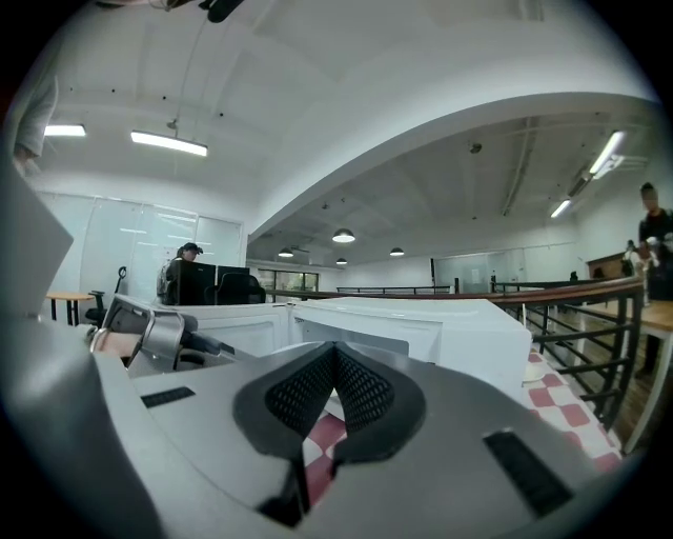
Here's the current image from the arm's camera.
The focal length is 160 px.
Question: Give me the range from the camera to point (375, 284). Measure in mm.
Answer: 6069 millimetres

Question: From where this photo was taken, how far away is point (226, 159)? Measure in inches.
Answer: 102 inches

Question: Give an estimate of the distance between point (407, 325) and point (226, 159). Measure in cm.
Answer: 418 centimetres

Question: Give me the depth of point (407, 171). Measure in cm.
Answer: 276 centimetres

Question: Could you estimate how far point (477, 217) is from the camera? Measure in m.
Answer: 3.94 metres

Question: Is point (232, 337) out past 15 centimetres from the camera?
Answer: Yes

